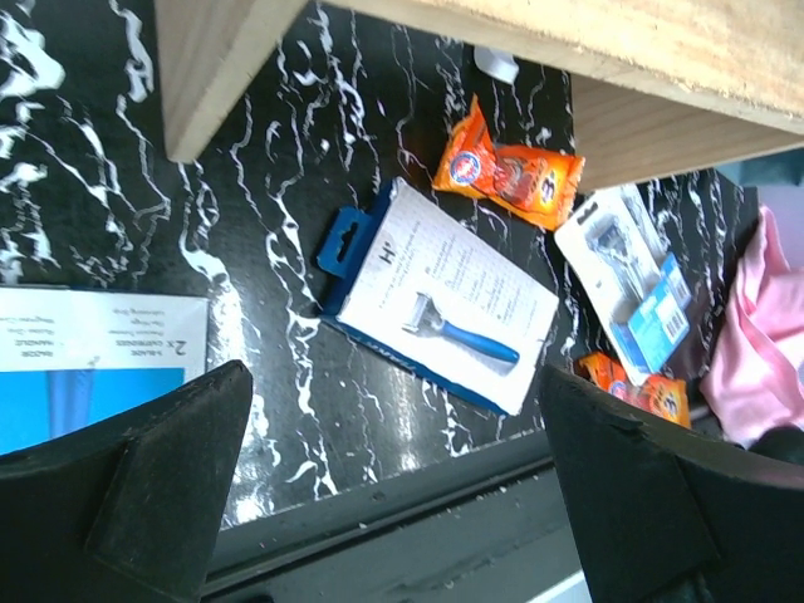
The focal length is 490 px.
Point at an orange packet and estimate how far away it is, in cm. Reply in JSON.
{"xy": [532, 181], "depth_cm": 42.9}
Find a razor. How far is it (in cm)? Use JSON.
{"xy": [429, 323], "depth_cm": 36.3}
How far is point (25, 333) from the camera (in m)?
0.236
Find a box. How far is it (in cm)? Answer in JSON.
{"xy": [422, 292], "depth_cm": 36.0}
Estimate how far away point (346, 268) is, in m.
0.347
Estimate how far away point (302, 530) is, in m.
0.356
